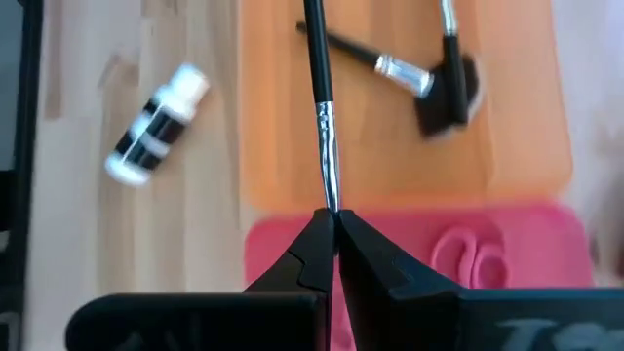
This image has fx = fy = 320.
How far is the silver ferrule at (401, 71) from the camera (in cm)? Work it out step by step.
True span ≈ 4.6 cm
Edge pixels: (378, 58), (430, 88)
Span in the image = sqrt((430 - 378)^2 + (88 - 58)^2) = 60 px
Depth = focal length * true span / span in the image = 320 * 4.6 / 60 = 24.5 cm
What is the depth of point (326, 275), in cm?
6.4
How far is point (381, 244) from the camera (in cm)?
7.8
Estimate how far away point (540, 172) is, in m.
0.235
